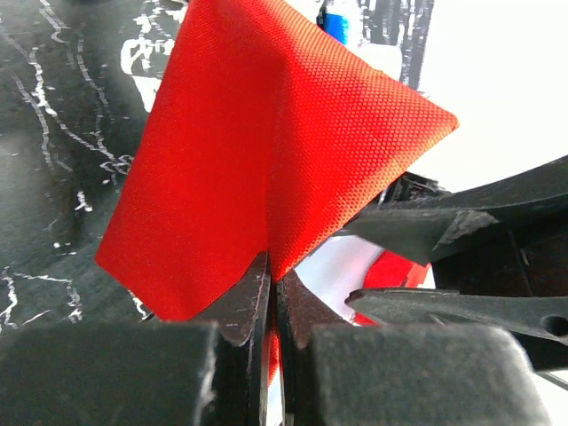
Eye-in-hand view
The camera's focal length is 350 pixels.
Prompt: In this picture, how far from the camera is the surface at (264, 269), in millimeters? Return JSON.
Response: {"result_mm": 118}

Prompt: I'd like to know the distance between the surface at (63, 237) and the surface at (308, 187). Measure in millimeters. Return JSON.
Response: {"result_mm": 188}

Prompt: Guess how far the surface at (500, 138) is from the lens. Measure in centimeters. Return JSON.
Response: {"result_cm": 64.6}

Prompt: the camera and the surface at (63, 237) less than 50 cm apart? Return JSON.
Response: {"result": true}

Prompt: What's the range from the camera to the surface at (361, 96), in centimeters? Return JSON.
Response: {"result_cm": 10.7}

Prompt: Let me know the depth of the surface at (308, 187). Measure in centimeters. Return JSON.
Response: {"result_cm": 10.8}

